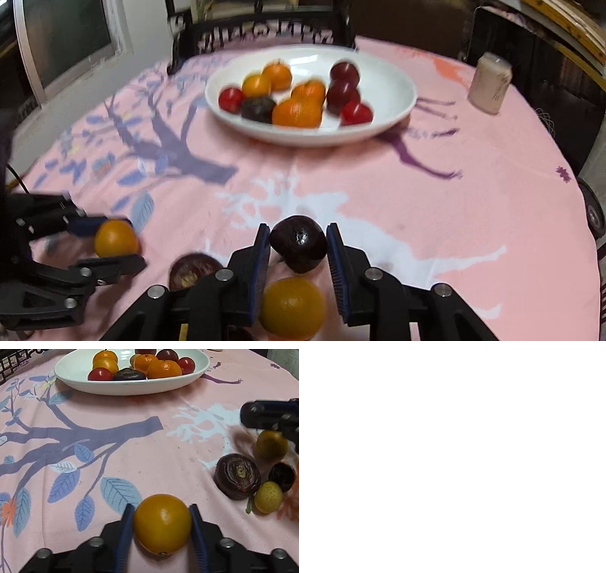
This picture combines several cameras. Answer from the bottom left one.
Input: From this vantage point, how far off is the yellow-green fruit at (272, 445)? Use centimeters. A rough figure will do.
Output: Around 15 cm.
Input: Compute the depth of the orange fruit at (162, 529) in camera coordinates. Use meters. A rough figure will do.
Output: Maybe 0.09 m.
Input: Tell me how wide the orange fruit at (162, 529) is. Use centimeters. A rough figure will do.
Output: 3 cm
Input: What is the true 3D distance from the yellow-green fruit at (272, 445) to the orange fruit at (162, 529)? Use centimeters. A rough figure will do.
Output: I'd say 13 cm.
